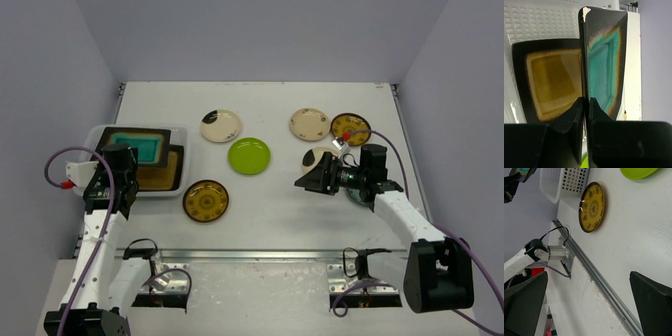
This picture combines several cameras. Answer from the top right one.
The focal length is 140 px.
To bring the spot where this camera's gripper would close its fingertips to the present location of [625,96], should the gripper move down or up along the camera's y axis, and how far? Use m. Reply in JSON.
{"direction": "down", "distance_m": 0.036}

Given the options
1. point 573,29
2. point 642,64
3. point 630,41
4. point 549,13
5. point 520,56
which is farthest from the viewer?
point 642,64

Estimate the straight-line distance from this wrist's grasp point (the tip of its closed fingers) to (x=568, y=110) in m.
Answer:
0.05

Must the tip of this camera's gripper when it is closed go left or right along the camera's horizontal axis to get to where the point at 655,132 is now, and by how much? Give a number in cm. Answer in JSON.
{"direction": "right", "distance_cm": 1.7}

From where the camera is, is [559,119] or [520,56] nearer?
[559,119]

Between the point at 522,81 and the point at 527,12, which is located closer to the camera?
the point at 522,81

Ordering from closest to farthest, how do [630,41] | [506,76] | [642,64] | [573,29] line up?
[506,76] < [573,29] < [630,41] < [642,64]

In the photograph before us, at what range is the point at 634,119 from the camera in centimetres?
64.7

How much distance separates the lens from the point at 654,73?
0.57 meters

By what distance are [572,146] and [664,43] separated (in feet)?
1.89

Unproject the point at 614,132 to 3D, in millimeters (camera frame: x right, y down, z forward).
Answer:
(6, 12, 33)

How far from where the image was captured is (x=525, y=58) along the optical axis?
0.25 m

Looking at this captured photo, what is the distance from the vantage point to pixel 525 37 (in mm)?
279

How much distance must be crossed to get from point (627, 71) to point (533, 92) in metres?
0.40

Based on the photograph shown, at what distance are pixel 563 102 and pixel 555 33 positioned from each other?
0.533 feet

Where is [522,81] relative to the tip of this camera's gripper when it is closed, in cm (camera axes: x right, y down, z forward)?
(-12.0, -2.4, 10.5)

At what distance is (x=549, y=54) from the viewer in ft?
0.92

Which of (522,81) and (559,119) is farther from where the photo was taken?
(522,81)

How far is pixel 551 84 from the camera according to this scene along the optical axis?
29.5 centimetres

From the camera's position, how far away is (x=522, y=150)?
0.03 meters

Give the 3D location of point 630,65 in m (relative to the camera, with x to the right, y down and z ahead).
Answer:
(0.180, -0.076, 0.575)

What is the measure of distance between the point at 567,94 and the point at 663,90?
1.427 ft

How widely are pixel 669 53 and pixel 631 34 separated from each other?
0.17 m

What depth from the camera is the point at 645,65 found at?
23.26 inches

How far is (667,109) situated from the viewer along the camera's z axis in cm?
57.1

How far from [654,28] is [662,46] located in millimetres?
77

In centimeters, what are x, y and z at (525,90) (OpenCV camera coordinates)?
(-11.7, 1.2, 26.1)
